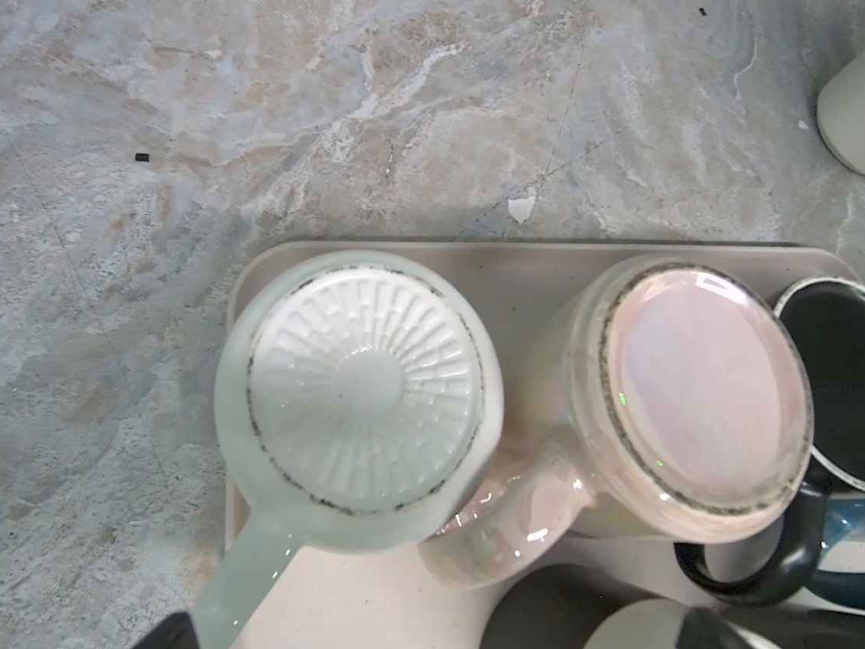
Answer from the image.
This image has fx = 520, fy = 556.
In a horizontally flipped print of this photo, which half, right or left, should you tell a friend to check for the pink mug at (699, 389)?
Left
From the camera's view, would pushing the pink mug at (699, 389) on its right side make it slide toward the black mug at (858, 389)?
No
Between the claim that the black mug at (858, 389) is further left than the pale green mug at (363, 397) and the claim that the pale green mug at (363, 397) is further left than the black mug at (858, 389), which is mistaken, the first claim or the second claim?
The first claim
